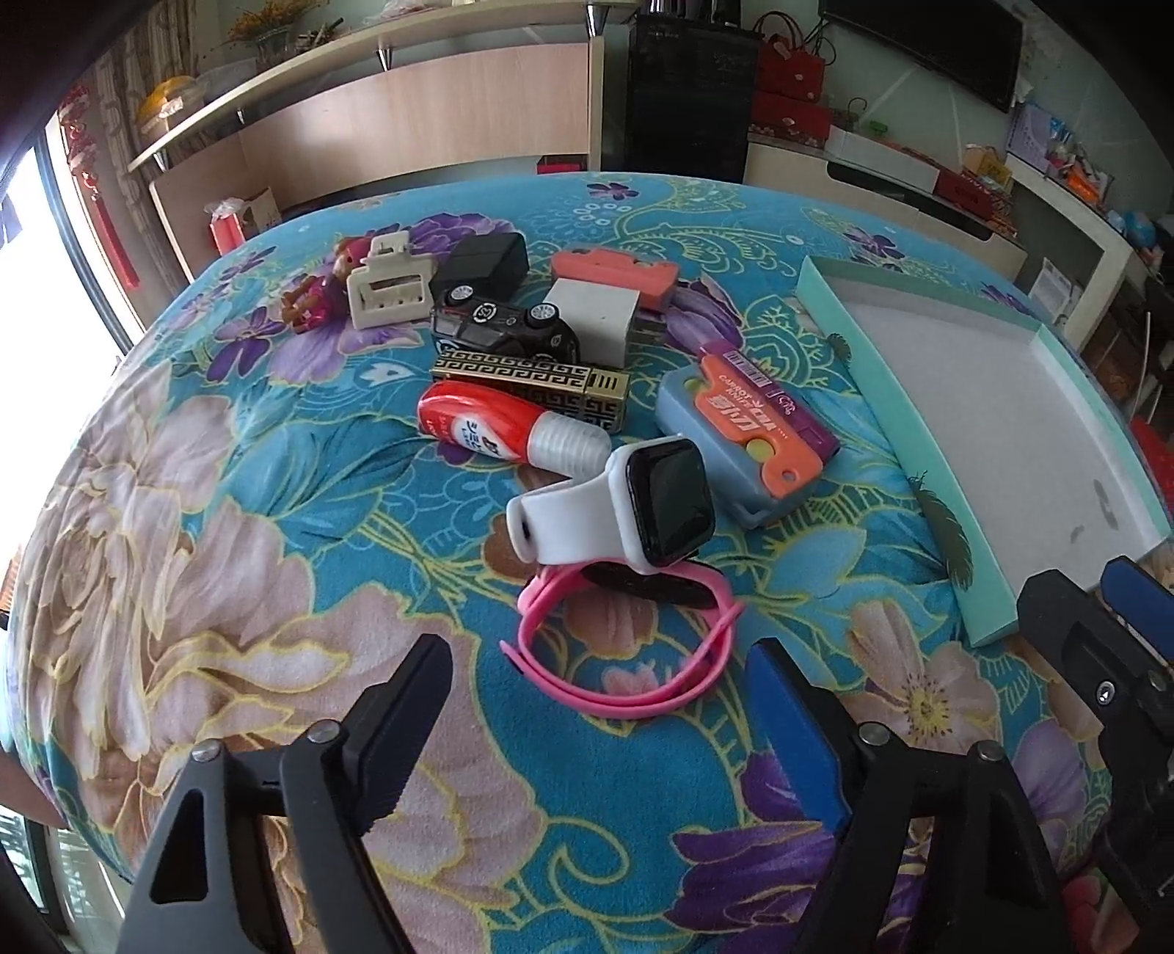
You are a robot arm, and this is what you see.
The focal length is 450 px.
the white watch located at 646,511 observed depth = 11.0 centimeters
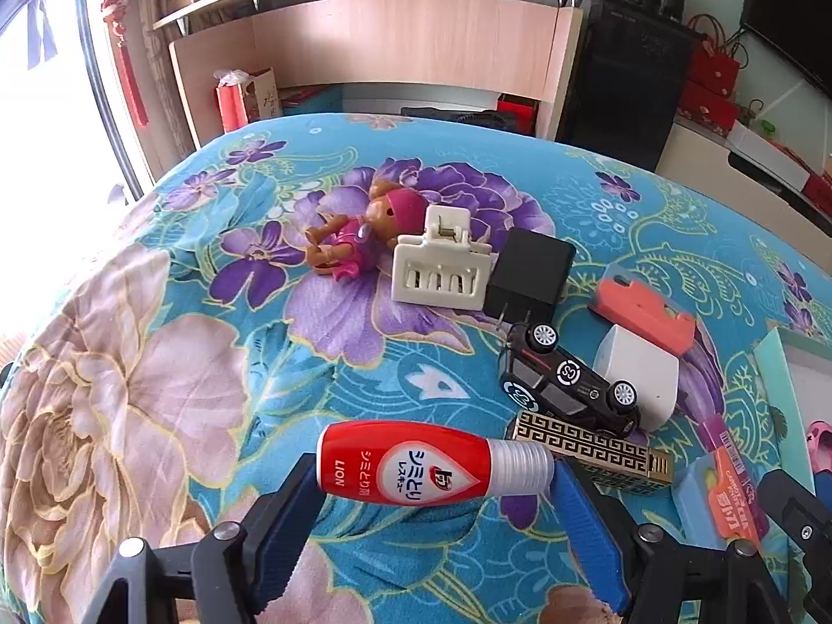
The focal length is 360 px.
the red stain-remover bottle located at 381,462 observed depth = 10.1 centimeters
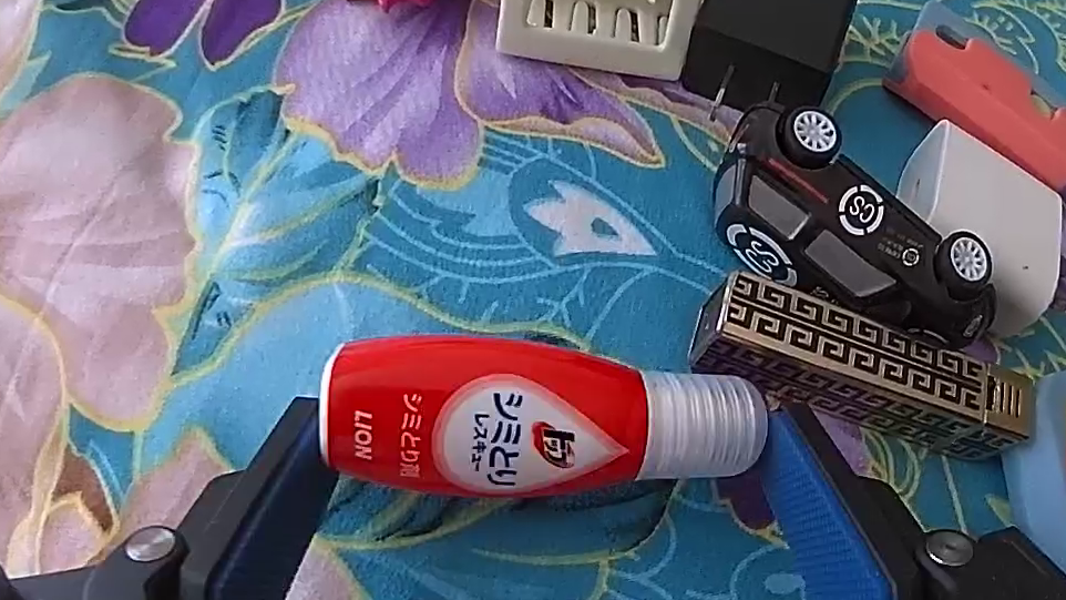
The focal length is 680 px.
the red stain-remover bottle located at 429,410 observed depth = 10.1 centimeters
